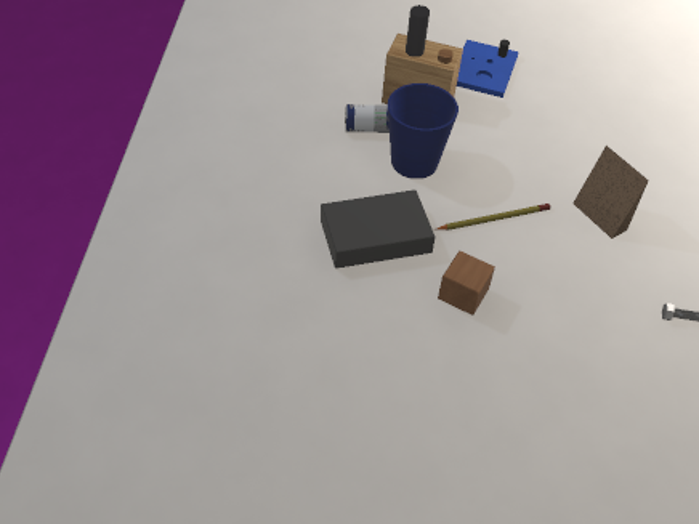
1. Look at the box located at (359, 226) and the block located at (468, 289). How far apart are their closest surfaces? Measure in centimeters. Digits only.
3.3
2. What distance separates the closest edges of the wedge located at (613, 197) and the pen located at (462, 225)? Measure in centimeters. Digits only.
2.9
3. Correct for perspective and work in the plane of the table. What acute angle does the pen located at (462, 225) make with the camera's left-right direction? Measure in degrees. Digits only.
17
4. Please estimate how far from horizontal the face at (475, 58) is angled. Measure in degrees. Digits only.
0
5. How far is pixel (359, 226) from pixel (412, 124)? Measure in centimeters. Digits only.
16.7
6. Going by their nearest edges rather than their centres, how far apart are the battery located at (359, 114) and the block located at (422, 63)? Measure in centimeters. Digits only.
2.4
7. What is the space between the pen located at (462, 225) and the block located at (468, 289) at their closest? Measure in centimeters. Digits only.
5.7
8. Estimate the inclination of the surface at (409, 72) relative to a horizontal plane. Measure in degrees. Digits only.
90
